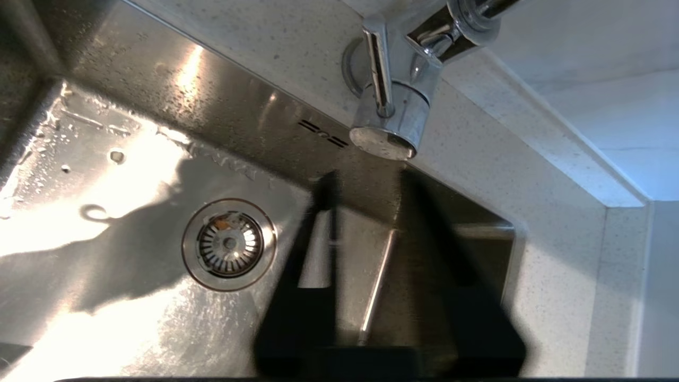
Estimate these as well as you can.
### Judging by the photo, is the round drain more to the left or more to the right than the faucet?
left

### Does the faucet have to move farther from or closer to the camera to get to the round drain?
farther

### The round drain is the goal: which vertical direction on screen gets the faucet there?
down

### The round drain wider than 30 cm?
no

